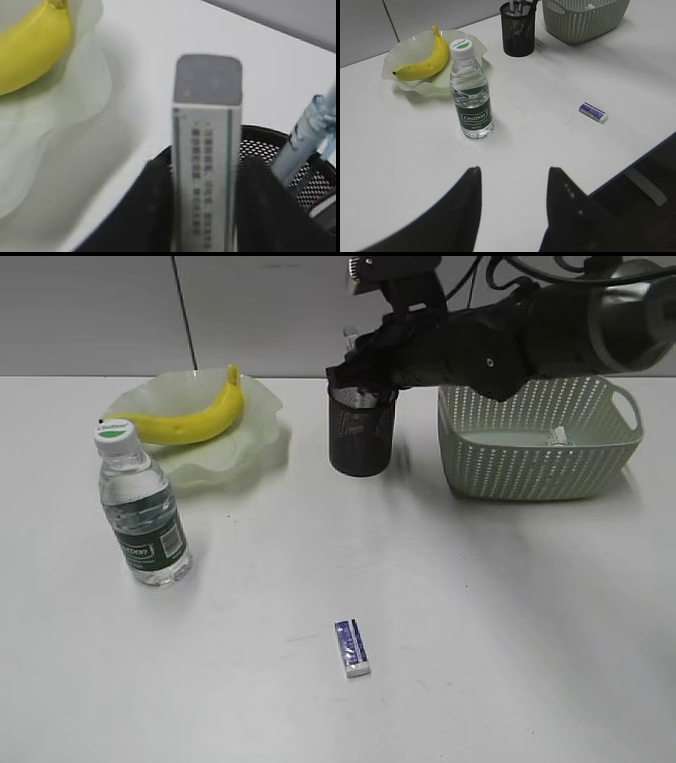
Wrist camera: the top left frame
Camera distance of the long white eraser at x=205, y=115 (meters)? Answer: 0.106 m.
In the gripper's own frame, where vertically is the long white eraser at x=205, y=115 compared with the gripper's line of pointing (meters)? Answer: 0.025 m up.
